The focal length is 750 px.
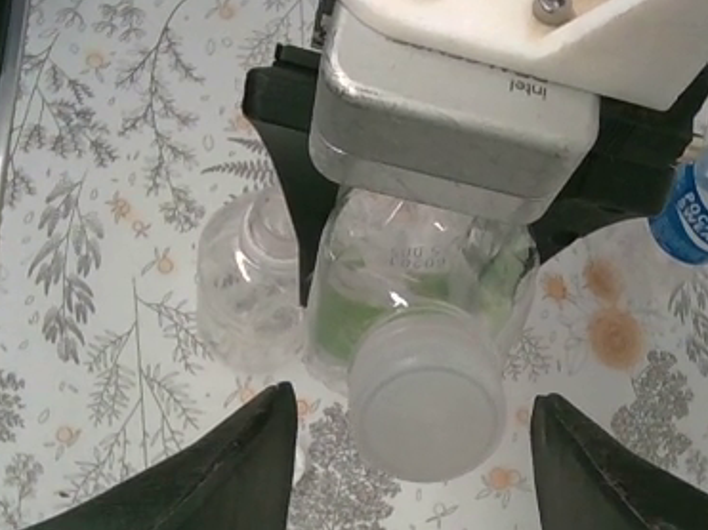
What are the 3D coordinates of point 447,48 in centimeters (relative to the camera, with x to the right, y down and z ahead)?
(1.3, -3.1, 10.8)

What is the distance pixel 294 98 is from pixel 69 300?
0.30 m

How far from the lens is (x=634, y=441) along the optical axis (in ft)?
1.54

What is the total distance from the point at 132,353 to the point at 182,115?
0.496ft

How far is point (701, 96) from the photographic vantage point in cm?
11.1

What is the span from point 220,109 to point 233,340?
153mm

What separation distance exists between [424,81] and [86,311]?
360 millimetres

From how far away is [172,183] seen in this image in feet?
1.51

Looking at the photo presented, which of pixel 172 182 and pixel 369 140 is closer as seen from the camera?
pixel 369 140

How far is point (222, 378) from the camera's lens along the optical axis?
42.9 centimetres

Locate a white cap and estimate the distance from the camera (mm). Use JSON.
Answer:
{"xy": [420, 403], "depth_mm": 144}

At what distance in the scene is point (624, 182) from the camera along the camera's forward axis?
168 millimetres

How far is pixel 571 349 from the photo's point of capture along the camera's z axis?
480mm

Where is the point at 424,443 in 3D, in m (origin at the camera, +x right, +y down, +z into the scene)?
(0.014, 0.036, 0.148)

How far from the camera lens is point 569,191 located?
0.581ft

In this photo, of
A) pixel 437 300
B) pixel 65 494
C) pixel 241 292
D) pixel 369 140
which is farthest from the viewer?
pixel 65 494

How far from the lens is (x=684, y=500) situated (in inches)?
3.40

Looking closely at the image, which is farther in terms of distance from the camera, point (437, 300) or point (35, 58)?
point (35, 58)
